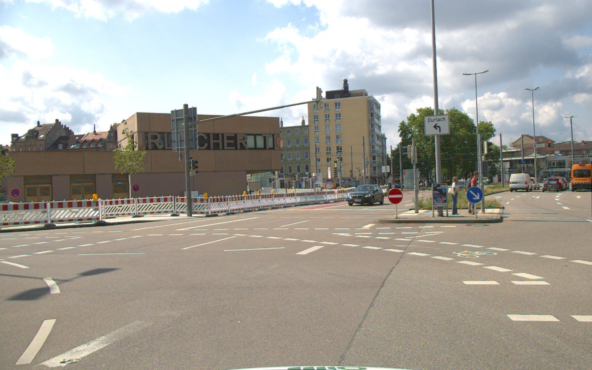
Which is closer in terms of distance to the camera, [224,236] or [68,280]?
[68,280]

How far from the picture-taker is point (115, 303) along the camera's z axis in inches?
257

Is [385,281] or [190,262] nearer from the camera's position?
[385,281]

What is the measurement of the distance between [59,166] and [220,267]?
1277 inches

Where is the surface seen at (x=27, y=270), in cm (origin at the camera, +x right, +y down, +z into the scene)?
(-512, 158, 934)

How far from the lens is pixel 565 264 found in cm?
884

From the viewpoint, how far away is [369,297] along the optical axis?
6.66 meters

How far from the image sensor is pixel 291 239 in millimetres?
13808

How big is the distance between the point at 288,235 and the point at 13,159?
22936 millimetres

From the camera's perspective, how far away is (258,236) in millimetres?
14942

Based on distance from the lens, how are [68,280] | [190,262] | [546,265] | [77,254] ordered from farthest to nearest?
[77,254] > [190,262] > [546,265] > [68,280]

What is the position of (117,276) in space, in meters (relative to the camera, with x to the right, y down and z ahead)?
(-3.11, 1.53, 8.46)

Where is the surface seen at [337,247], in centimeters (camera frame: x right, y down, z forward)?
(87, 149, 1194)

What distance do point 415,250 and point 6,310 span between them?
787 centimetres

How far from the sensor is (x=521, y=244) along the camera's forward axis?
11767 mm

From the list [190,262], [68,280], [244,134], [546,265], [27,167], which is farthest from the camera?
[244,134]

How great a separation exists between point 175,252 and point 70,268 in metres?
2.63

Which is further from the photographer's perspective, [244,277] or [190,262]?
[190,262]

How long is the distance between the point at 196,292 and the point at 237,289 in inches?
23.6

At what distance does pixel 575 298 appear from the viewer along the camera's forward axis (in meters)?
6.35

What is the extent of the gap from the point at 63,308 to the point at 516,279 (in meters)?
6.46

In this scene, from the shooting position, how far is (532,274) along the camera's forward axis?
26.3ft

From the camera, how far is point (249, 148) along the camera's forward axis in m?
45.1
